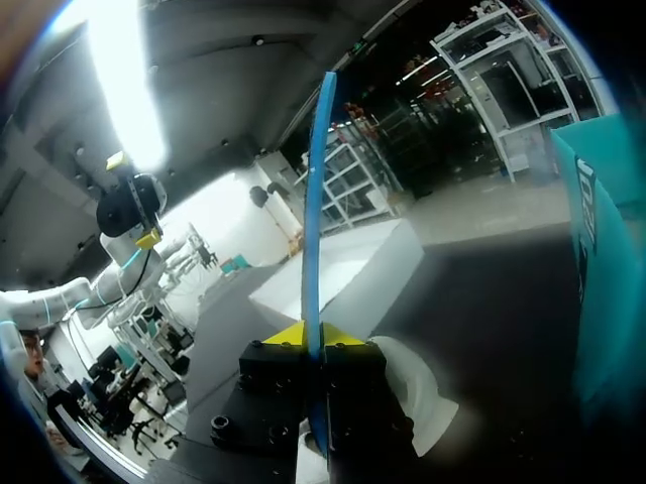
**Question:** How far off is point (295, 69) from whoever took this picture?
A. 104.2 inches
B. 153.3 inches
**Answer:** A

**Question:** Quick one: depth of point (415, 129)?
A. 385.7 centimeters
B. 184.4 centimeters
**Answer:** A

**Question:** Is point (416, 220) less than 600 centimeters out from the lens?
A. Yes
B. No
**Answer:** A

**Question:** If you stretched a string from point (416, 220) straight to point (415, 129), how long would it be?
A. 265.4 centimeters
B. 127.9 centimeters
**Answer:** A

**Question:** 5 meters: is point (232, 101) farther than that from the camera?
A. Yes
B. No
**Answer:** B

